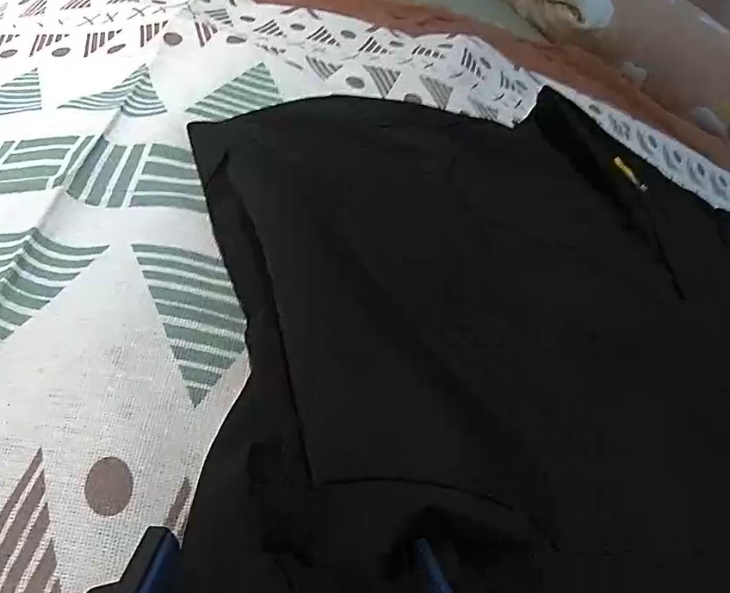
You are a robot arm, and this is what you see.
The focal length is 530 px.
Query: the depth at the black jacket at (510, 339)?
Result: 187mm
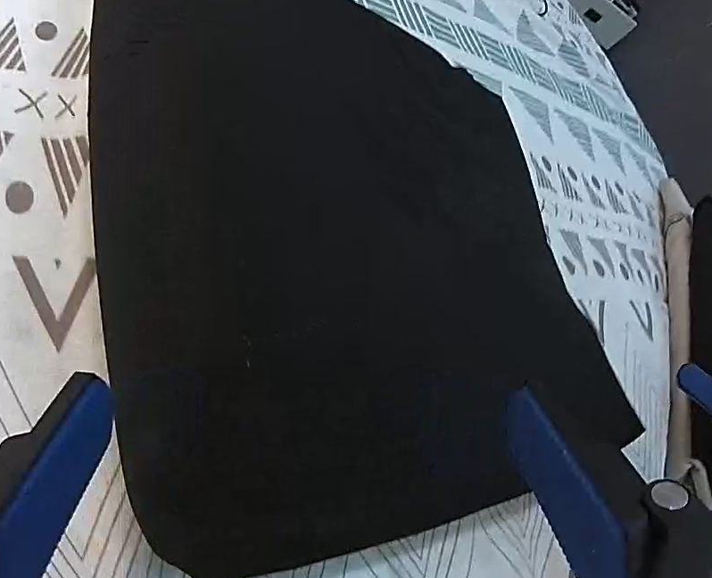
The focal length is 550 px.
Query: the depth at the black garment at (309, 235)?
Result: 267mm
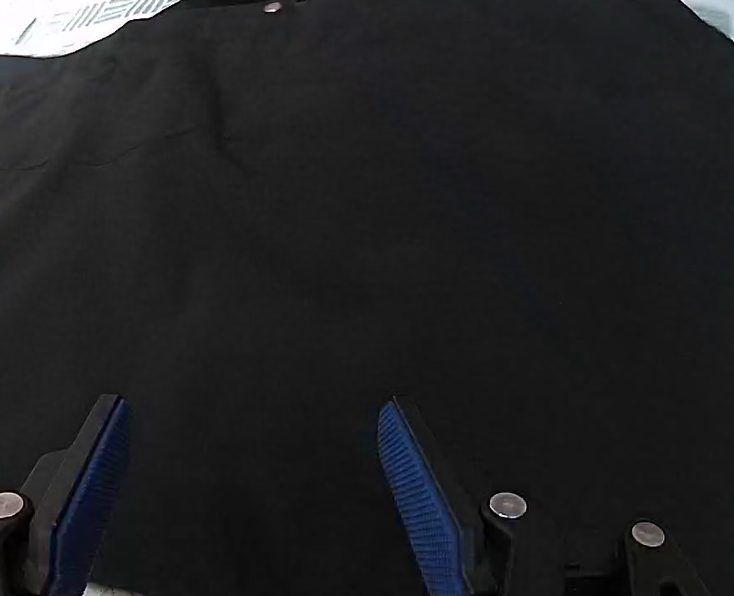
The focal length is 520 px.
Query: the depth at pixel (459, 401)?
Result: 193mm
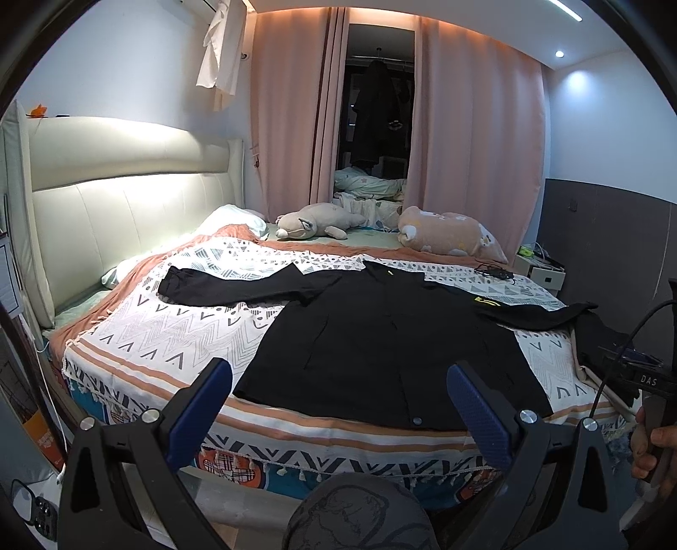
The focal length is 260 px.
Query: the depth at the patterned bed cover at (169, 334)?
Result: 483mm
